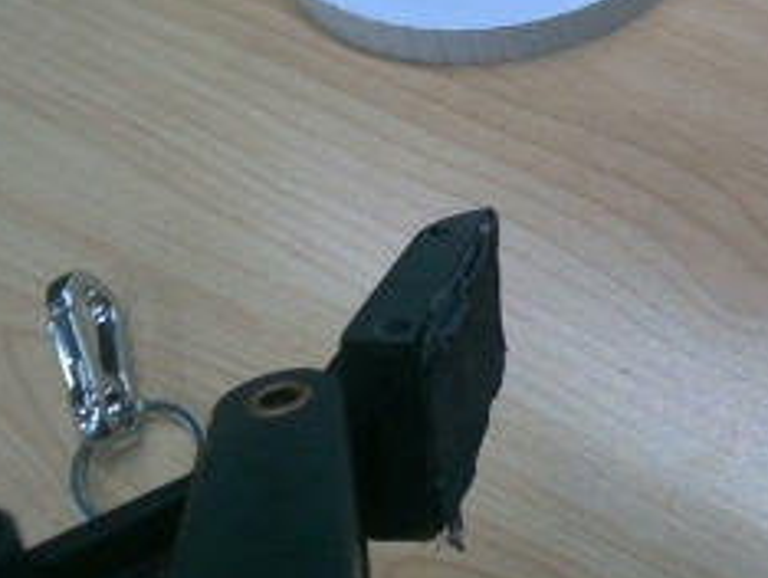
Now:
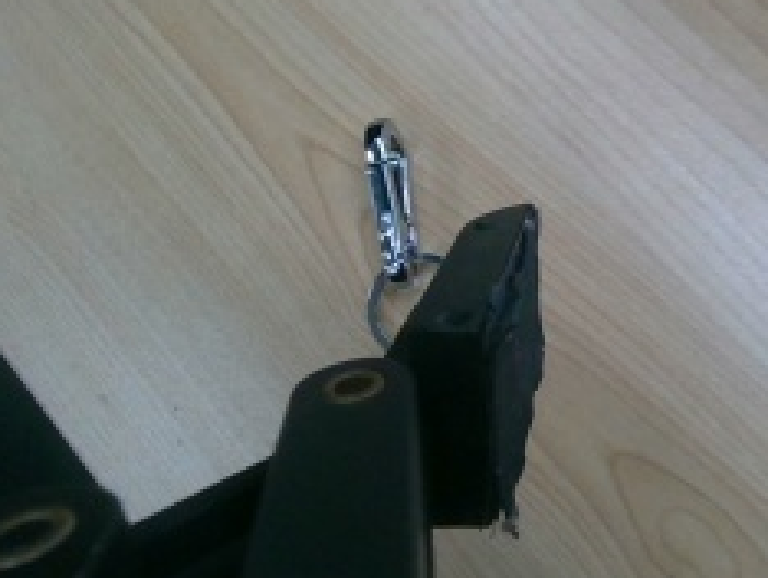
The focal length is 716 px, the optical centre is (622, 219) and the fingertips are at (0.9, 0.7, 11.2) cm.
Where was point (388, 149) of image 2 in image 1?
[85, 300]
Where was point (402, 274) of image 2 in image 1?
[103, 429]
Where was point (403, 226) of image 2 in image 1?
[107, 375]
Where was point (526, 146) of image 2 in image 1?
[253, 268]
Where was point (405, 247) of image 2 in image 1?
[114, 401]
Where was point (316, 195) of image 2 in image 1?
[16, 382]
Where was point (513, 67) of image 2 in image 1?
[235, 200]
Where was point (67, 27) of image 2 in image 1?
out of view
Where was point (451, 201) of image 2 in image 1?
[175, 345]
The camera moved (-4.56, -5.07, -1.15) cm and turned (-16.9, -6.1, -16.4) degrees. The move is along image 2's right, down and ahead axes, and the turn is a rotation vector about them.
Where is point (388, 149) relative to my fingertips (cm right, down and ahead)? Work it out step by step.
Match in image 1: (85, 300)
Lens distortion: small
With the camera's turn undone = (85, 300) rotated by (16.9, 6.1, 16.4) degrees = (205, -50)
Parallax in y = -50 − 149 = -199 px
Pixels from centre = -50 − 219 = -269 px
Depth = (focal length × move down − pixels from centre × move ahead) / parallax = (716 × (-5.07) − (-269) × (-1.15)) / (-199) = (-3630.12 − 309.35) / (-199) = -3939.47 / (-199) = 19.8 cm
Right of the camera = (x − centre x) × depth / focal length = (388 − 622) × 19.8 / 716 = -6.5 cm
Down from the camera = (y − centre y) × depth / focal length = (149 − 219) × 19.8 / 716 = -1.9 cm
From the fingertips = (right, down, depth) − fingertips = (-6.5, -1.9, 19.8) − (0.9, 0.7, 11.2) = (-7.4, -2.6, 8.6) cm
Would closing now pinch that exact spot? no
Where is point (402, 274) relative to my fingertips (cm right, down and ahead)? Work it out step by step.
Match in image 1: (103, 429)
Lens distortion: small
With the camera's turn undone = (103, 429) rotated by (16.9, 6.1, 16.4) degrees = (210, 77)
Parallax in y = 77 − 274 = -197 px
Pixels from centre = 77 − 219 = -142 px
Depth = (focal length × move down − pixels from centre × move ahead) / parallax = (716 × (-5.07) − (-142) × (-1.15)) / (-197) = (-3630.12 − 163.3) / (-197) = -3793.42 / (-197) = 19.3 cm
Right of the camera = (x − centre x) × depth / focal length = (402 − 622) × 19.3 / 716 = -5.9 cm
Down from the camera = (y − centre y) × depth / focal length = (274 − 219) × 19.3 / 716 = 1.5 cm
From the fingertips = (right, down, depth) − fingertips = (-5.9, 1.5, 19.3) − (0.9, 0.7, 11.2) = (-6.8, 0.8, 8.1) cm
Would closing now pinch that exact spot? no
